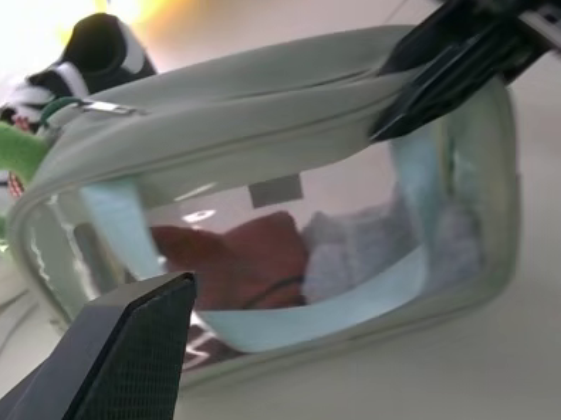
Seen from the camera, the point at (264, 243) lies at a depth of 305 mm.
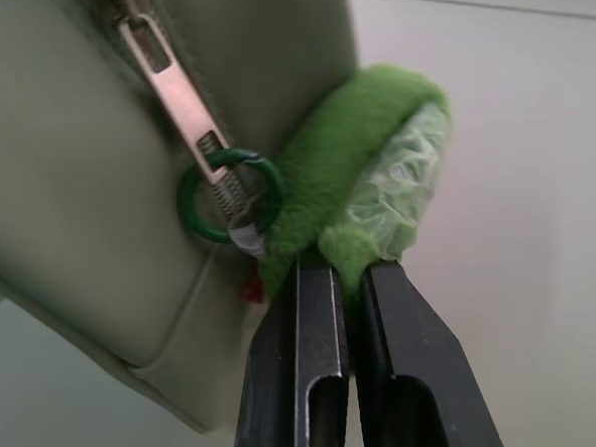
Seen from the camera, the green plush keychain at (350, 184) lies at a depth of 88 mm.
